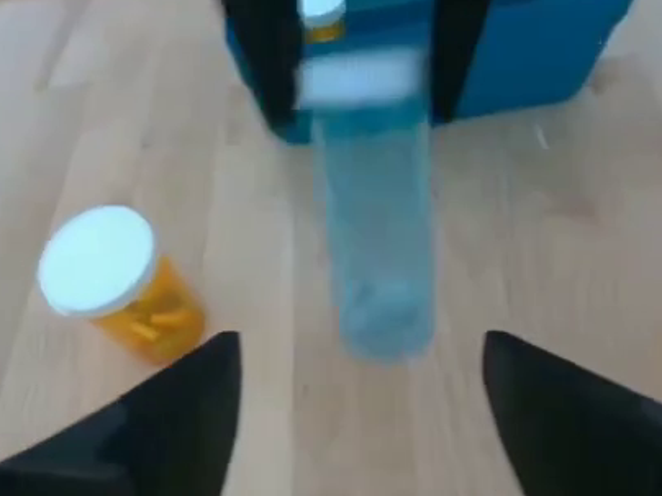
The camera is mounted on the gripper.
Prompt: Tapping the pale blue bottle @ column 362, row 87 on its right side as the camera sees it: will that move the pale blue bottle @ column 362, row 87 away from the round white cap @ column 95, row 269?
A. yes
B. no
Response: B. no

Prompt: In image pixels, stepping by dx = x of the round white cap @ column 95, row 269 minus x of the pale blue bottle @ column 362, row 87 moves you which way, left or right?
A. right
B. left
Response: B. left

Prompt: If the blue bin @ column 551, row 23 were pushed sideways toward the image's middle, would it go right or left?
A. left
B. right
Response: A. left

Prompt: Suppose the round white cap @ column 95, row 269 and the pale blue bottle @ column 362, row 87 traded spots. Would the round white cap @ column 95, row 269 then be farther from the camera than the pale blue bottle @ column 362, row 87?
A. no
B. yes
Response: A. no

Prompt: With scissors working up from the picture's bottom, which of the pale blue bottle @ column 362, row 87 or the round white cap @ column 95, row 269 do they reach first?
A. the pale blue bottle
B. the round white cap
Response: B. the round white cap

Prompt: Which side of the blue bin @ column 551, row 23 would you tap to send it toward the middle of the picture, left or right?
A. right
B. left
Response: A. right

